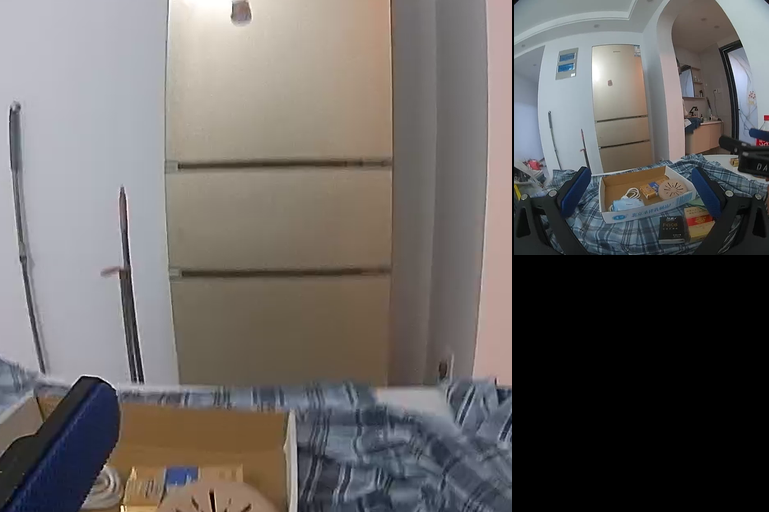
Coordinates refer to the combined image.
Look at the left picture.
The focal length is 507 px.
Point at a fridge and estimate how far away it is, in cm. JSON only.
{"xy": [278, 123], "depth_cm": 110.7}
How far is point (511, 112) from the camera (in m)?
1.212
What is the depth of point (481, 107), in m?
1.253
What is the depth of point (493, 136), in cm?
122.0
